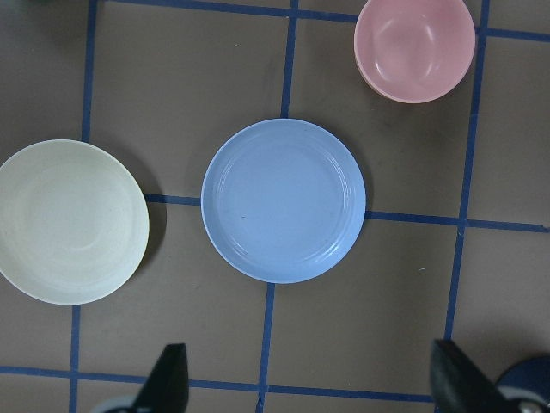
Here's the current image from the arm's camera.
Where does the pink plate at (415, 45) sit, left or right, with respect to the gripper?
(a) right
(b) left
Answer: a
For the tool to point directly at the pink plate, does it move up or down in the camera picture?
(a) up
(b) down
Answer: a
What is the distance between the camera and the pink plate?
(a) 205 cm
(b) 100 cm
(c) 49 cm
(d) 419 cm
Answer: c
